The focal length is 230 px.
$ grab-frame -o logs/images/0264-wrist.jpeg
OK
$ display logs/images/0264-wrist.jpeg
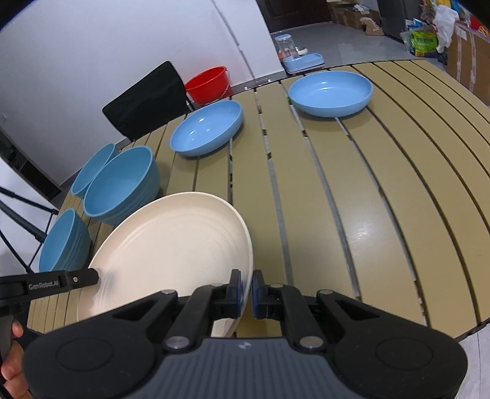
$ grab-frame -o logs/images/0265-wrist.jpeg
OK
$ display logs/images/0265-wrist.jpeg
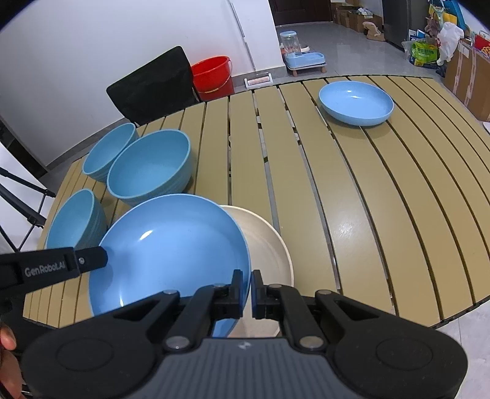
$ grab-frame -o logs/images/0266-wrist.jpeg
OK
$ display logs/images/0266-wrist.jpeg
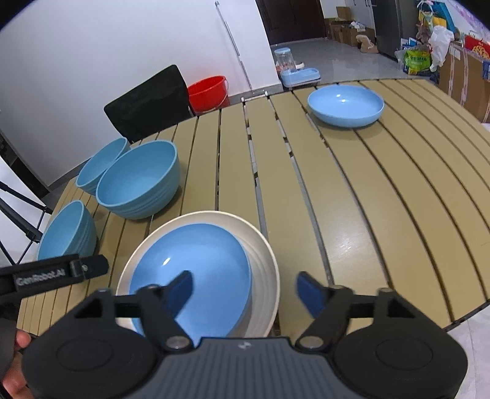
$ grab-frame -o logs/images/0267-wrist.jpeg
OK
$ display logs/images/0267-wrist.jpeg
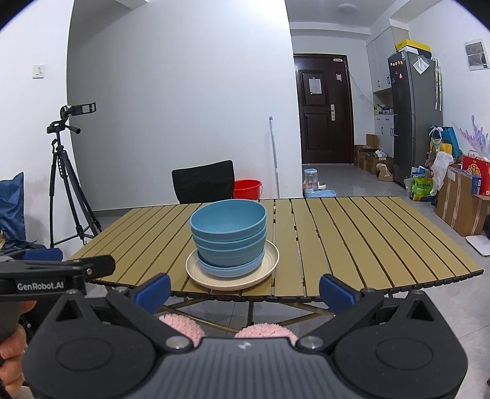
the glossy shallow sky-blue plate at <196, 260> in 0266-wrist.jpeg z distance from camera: 25.4 cm.
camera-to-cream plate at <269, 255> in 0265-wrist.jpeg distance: 25.3 cm.
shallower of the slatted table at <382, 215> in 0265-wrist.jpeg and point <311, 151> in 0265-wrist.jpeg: The slatted table at <382, 215> in 0265-wrist.jpeg.
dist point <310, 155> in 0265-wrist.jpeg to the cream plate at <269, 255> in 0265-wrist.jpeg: 17.5 cm.
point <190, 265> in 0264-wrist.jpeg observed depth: 18.0 cm.
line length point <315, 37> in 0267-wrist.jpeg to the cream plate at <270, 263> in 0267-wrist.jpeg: 460.8 cm.
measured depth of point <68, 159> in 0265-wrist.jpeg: 197.9 cm.
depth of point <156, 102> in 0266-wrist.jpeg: 81.9 cm.
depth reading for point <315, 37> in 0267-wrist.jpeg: 312.7 cm.
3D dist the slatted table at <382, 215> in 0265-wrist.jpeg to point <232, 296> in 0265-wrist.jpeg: 24.0 cm.
